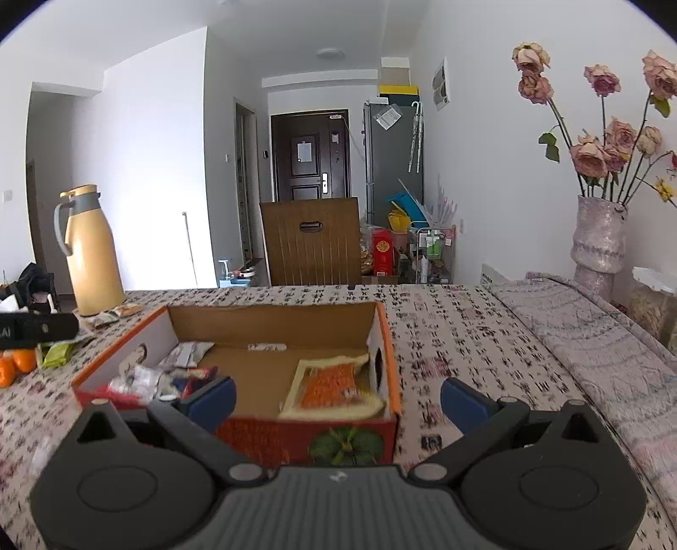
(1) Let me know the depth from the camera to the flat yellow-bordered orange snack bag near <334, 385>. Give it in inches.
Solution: Somewhere near 11.7 inches.
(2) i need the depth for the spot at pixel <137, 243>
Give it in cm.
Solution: About 266.8 centimetres from the camera.
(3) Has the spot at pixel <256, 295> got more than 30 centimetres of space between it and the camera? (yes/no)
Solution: yes
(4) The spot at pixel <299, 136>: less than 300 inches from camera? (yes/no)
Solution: yes
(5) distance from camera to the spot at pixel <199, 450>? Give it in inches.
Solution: Depth: 2.4 inches.
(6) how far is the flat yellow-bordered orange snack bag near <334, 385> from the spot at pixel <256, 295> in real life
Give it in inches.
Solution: Best guess: 16.3 inches.
